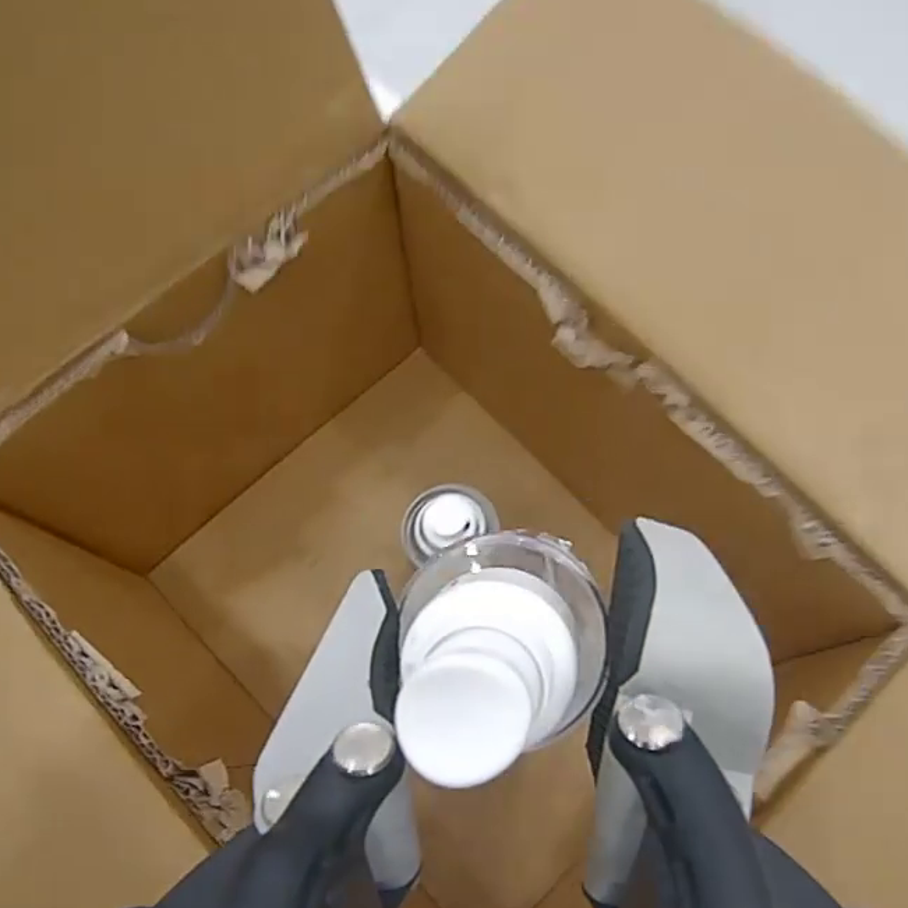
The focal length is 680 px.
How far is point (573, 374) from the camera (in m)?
0.307
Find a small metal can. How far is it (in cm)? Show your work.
Pixel: (445, 518)
Edges: (402, 538), (487, 498)
Span in the image = √((487 − 402)² + (538 − 498)²) = 94 px
Real span ≈ 4.1 cm
Depth = focal length × real span / span in the image = 680 × 4.1 / 94 = 29.7 cm
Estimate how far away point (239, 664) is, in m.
0.380
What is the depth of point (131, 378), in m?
0.280
